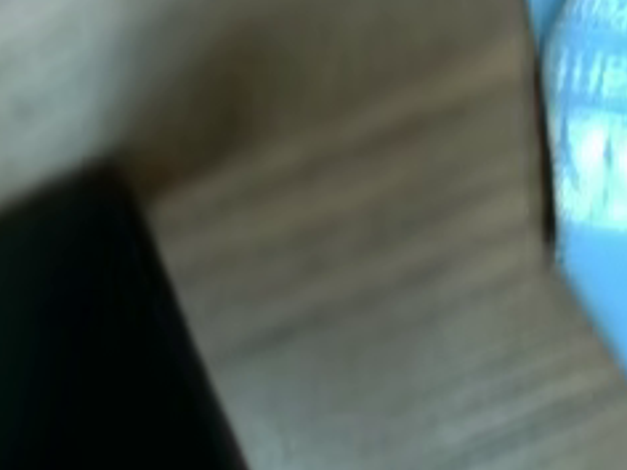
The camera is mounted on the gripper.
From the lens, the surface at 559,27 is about 14.8 centimetres away.
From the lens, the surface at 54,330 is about 16.2 centimetres away.
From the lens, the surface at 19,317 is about 16.1 centimetres away.
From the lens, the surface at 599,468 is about 18.3 centimetres away.
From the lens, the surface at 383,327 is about 16.9 centimetres away.
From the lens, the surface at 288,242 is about 16.2 centimetres away.
